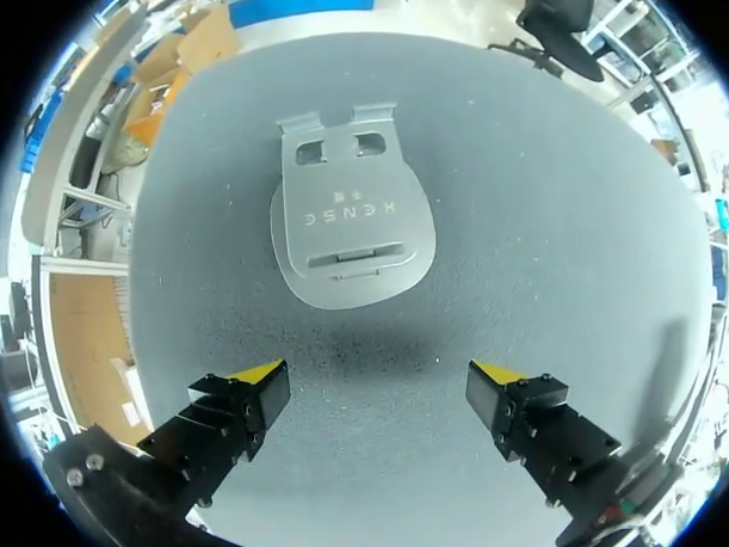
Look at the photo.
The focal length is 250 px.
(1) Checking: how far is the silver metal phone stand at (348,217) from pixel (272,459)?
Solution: 156 millimetres
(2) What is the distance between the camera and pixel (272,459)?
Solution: 123 millimetres
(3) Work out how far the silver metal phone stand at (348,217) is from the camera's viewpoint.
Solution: 109 millimetres
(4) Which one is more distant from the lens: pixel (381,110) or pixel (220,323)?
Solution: pixel (220,323)
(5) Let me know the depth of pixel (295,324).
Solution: 128 millimetres
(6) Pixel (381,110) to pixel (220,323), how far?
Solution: 145 millimetres
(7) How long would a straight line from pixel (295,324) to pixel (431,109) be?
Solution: 157 millimetres
